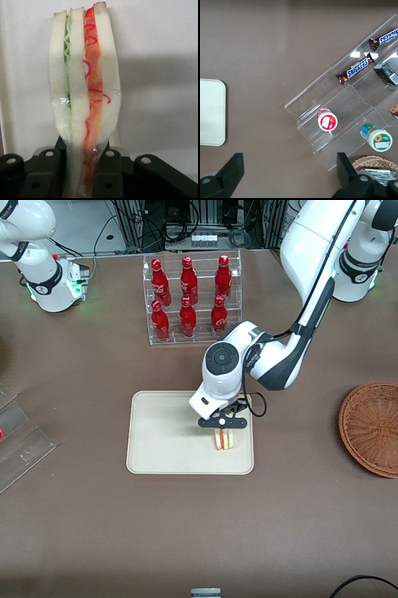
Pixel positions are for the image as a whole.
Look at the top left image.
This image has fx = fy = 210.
Measured only along the gripper's pointing direction, how far away from the fingertips is the tray seen at (188, 16)? A rough figure will do.
approx. 5 centimeters
In the left-right direction, how far is the tray seen at (188, 16) from the fingers? A rough figure will do.
9 centimeters to the right
For the gripper to line up with the tray seen at (188, 16), what vertical move in the tool frame is needed? A rough figure will do.
9 centimeters up
